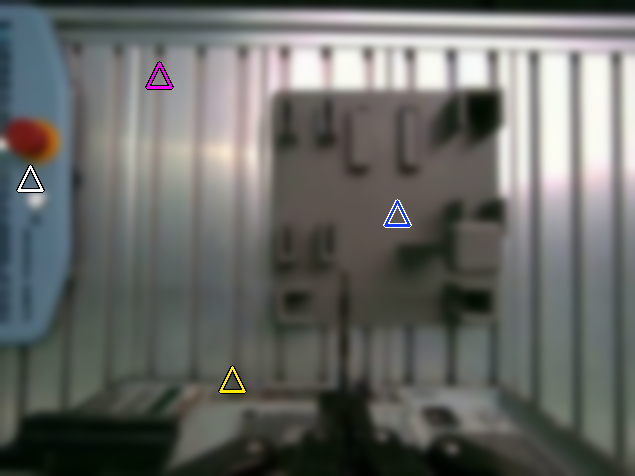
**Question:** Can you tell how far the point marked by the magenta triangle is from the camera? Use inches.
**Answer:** 14.4 in.

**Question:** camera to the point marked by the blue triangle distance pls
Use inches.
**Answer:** 14.1 in.

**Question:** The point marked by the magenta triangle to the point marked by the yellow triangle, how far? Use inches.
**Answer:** 11.5 in.

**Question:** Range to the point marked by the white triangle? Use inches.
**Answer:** 12.9 in.

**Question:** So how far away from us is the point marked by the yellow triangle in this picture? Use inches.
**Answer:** 14.1 in.

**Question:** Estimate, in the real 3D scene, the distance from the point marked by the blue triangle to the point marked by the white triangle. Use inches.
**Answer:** 12.5 in.

